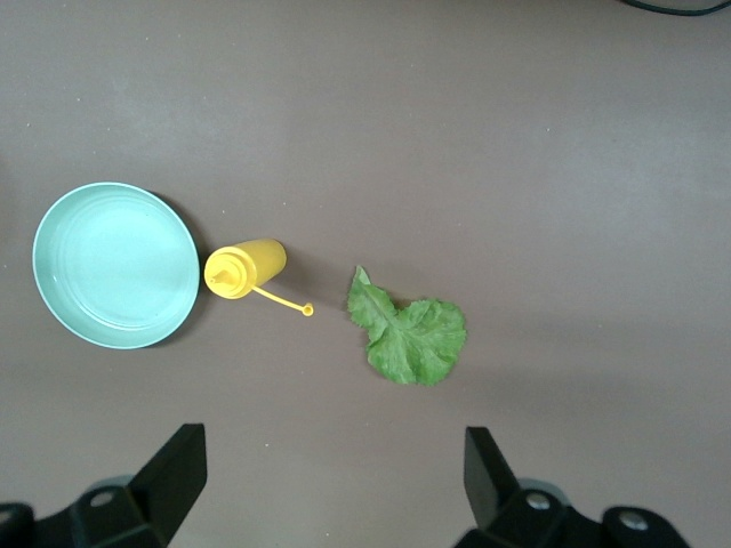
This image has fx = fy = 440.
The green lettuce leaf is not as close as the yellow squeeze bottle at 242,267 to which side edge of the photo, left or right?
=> left
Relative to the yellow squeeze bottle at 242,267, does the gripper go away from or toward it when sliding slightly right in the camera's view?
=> away from
